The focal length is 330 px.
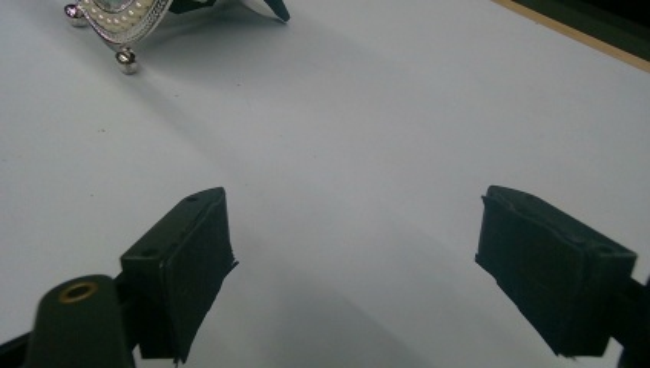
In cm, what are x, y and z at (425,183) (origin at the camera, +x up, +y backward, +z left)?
(0.0, -17.7, -5.4)

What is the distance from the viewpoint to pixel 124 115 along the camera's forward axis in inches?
6.54

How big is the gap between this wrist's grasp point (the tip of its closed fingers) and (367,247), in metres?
0.041

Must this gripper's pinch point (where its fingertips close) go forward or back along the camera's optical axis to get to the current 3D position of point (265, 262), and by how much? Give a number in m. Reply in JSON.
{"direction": "forward", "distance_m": 0.021}

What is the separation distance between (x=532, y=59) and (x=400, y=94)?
0.165m

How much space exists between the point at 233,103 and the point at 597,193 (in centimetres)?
22.3

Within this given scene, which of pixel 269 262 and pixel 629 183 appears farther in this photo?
pixel 629 183

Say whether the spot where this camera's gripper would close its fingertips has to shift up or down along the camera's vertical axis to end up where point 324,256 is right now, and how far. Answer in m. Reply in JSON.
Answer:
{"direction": "down", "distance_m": 0.024}

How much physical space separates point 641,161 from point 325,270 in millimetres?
247

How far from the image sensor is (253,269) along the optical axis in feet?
0.428

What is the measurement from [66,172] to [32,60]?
0.086 metres

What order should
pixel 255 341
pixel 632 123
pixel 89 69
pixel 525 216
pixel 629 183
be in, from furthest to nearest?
pixel 632 123, pixel 629 183, pixel 89 69, pixel 255 341, pixel 525 216

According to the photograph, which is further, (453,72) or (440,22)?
(440,22)

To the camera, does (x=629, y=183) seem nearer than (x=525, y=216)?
No

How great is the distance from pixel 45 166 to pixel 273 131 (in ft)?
0.333

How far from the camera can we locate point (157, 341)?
64 millimetres

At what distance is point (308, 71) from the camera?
0.219 metres

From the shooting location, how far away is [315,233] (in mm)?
146

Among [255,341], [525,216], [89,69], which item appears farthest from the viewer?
[89,69]

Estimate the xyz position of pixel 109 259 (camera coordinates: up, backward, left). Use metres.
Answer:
(-0.028, -0.122, 0.079)

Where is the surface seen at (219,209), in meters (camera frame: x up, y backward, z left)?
(-0.007, -0.087, 0.027)

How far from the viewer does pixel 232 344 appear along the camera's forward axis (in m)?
0.113

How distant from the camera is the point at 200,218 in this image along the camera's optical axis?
77 mm

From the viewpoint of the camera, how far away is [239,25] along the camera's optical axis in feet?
0.779

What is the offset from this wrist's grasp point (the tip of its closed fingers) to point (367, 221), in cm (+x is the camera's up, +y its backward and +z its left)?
(-1.1, -4.2, -1.1)

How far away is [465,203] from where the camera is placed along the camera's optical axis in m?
0.174

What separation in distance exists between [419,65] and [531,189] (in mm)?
120
